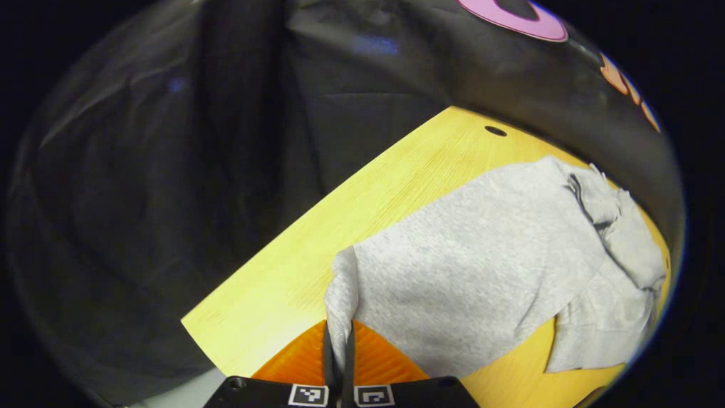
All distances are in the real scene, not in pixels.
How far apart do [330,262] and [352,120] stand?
538 millimetres

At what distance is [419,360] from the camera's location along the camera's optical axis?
0.346 feet

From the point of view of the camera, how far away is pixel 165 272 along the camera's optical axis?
32.9 centimetres

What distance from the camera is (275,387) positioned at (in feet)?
0.169

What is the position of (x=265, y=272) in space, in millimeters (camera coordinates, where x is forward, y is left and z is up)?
(162, 77, -61)

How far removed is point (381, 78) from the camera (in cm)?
51.0

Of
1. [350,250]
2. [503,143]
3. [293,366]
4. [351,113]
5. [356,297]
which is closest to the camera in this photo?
[293,366]

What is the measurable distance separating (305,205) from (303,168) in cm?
14.5

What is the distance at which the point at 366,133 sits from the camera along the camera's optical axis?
630mm

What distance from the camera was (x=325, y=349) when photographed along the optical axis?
0.092 m

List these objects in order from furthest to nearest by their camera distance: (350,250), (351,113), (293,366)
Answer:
(351,113) → (350,250) → (293,366)

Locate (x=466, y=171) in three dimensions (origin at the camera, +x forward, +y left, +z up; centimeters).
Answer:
(28.6, -14.2, 5.3)

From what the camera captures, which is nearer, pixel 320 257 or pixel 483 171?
pixel 320 257

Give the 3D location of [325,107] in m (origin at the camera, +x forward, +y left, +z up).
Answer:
(0.578, 0.095, 0.308)

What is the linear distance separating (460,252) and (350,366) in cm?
13.4

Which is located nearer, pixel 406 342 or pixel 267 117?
pixel 406 342

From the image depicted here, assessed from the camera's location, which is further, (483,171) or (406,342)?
(483,171)

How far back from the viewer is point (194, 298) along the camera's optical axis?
1.332ft

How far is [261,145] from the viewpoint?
0.489 meters

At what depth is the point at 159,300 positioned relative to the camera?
32.3cm

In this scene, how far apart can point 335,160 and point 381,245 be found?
565mm

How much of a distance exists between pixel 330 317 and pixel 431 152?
0.289 meters

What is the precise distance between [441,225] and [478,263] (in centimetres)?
5.3
